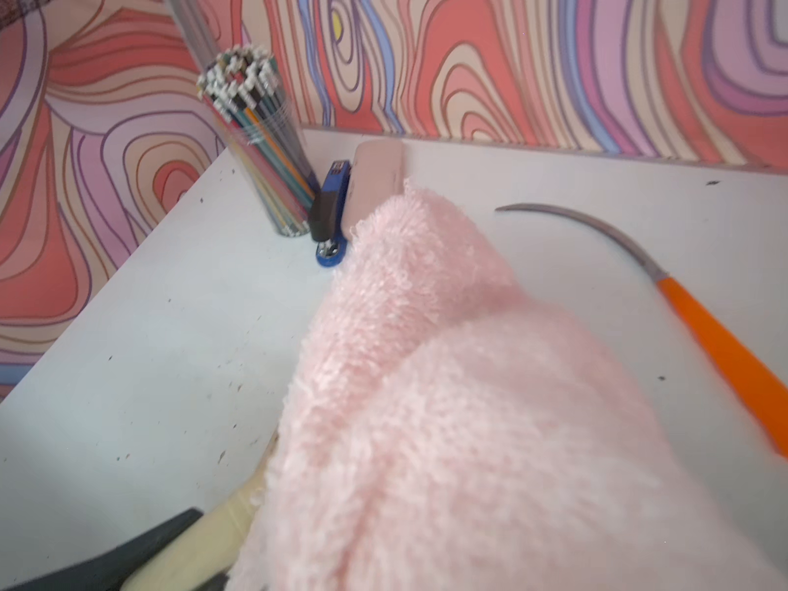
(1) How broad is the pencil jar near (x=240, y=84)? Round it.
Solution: 8 centimetres
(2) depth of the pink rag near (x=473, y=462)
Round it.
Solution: 5 centimetres
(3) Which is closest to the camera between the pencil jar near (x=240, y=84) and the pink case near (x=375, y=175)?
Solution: the pencil jar
